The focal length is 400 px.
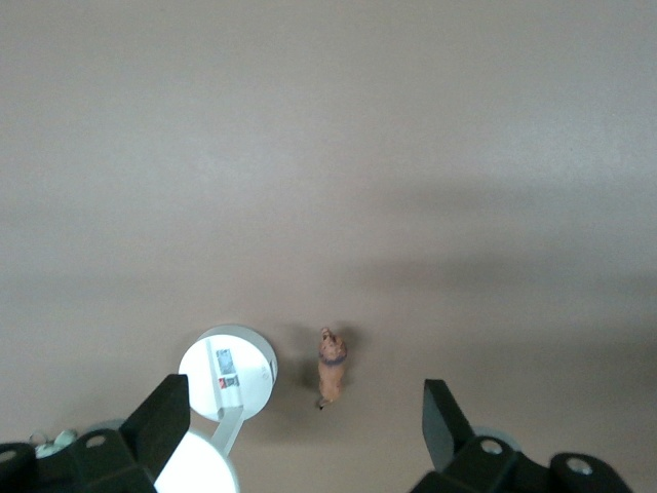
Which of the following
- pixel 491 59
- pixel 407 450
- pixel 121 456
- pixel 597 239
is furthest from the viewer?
pixel 407 450

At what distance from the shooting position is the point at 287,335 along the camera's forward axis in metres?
0.51

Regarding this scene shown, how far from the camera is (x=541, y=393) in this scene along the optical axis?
0.52 m

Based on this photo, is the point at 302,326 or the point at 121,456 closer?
the point at 121,456

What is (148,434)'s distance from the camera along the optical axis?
119 mm

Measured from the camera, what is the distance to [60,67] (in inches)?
18.29

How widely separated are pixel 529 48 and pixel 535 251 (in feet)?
0.76

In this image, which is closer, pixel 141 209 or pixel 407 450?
pixel 141 209

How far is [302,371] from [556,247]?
0.35 m

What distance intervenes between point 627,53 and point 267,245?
1.530ft

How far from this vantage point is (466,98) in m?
0.46

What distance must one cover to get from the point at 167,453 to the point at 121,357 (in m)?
0.46

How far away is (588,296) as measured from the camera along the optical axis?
1.611 ft

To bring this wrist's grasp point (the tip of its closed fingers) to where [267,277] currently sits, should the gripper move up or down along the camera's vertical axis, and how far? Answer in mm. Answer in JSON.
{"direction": "up", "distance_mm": 28}

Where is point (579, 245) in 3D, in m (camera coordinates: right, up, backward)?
(0.302, 0.006, -0.481)

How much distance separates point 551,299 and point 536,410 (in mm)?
152

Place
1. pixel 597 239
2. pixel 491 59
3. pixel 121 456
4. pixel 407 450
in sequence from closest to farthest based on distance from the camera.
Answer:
pixel 121 456
pixel 491 59
pixel 597 239
pixel 407 450

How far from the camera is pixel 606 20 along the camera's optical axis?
17.22 inches

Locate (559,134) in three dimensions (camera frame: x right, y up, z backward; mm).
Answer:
(266, 136, -459)

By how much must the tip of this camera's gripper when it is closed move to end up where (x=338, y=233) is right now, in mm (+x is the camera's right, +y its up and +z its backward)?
(18, 83, -324)

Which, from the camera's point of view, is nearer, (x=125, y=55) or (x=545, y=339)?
(x=125, y=55)

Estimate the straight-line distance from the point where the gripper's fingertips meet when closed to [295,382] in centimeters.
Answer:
37.9

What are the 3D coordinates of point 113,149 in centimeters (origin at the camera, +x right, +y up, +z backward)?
(-26.5, 12.3, -47.9)

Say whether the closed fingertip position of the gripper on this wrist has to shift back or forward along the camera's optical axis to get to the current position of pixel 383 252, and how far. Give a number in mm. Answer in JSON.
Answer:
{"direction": "forward", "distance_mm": 326}

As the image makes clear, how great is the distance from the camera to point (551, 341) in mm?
503

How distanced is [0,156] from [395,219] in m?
0.49

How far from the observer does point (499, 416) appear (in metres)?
0.52
